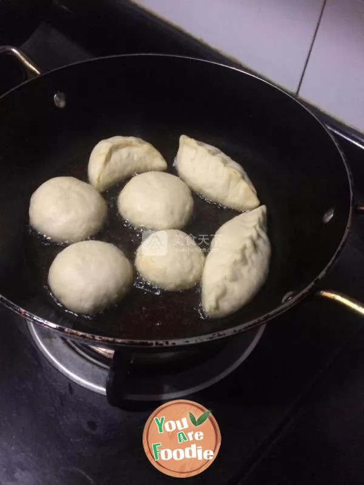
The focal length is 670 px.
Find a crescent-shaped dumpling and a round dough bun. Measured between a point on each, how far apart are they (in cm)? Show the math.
Crescent-shaped dumpling: at (236, 263), depth ~ 56.2 cm
Round dough bun: at (90, 276), depth ~ 55.3 cm
Offset across the image ~ 12.2 cm
Depth offset = 56.2 - 55.3 = 0.9 cm
Total distance = sqrt(offset across the image**2 + depth offset**2) = sqrt(12.2**2 + 0.9**2) = 12.2 cm
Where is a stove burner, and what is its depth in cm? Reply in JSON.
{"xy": [142, 377], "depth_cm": 56.2}
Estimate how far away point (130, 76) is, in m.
0.652
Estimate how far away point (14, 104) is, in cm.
60.7
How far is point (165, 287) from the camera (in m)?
0.578
